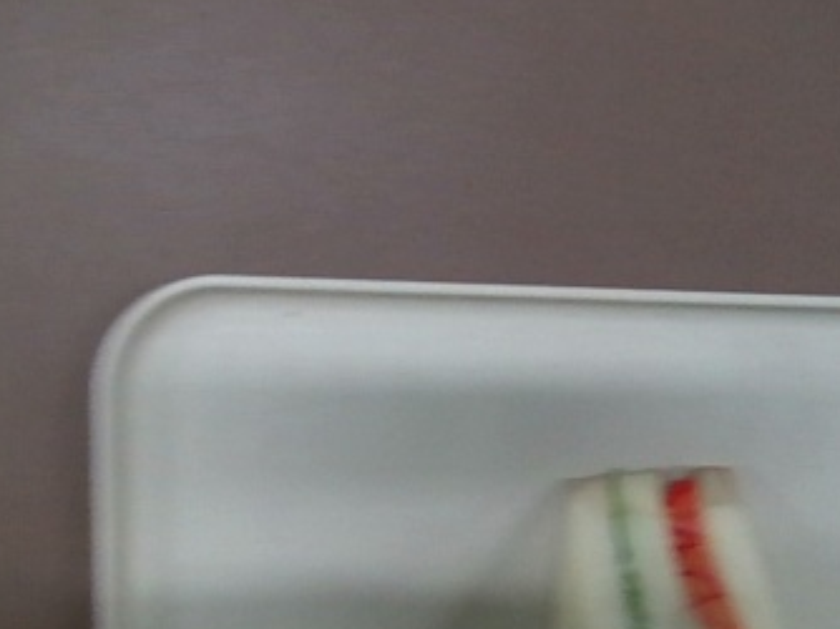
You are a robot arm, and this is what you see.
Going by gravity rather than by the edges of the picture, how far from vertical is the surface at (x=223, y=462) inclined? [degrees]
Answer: about 89°
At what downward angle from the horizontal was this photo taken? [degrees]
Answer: about 85°
